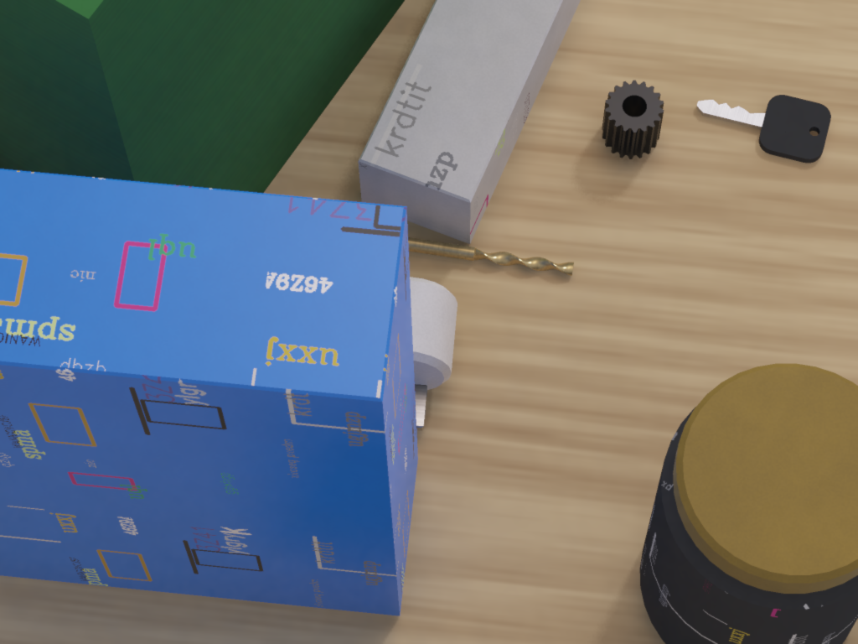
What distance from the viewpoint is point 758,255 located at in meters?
0.90

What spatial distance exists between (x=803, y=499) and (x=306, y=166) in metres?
0.27

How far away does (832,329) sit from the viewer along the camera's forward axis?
883mm

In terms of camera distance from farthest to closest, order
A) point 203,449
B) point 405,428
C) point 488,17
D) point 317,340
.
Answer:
point 488,17 → point 405,428 → point 203,449 → point 317,340

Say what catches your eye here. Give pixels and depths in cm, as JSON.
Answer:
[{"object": "gear", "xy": [633, 119], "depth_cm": 89.3}, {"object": "key", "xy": [781, 125], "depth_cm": 91.3}]

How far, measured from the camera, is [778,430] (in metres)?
0.74

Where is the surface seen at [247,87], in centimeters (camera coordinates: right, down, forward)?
(-6.4, -8.2, 83.2)

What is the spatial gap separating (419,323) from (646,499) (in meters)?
0.10

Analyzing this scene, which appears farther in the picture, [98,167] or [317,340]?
[98,167]

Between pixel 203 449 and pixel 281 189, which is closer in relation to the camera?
pixel 203 449

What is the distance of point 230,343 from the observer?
2.139 feet

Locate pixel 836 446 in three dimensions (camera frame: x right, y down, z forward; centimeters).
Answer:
(12.6, 3.9, 73.6)

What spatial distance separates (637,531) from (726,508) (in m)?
0.13

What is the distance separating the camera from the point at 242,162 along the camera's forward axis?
86.8 cm

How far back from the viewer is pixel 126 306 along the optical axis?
657 mm

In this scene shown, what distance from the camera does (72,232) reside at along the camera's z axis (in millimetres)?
665

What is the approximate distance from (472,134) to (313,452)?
219mm

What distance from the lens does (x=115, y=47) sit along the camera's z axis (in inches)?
28.05
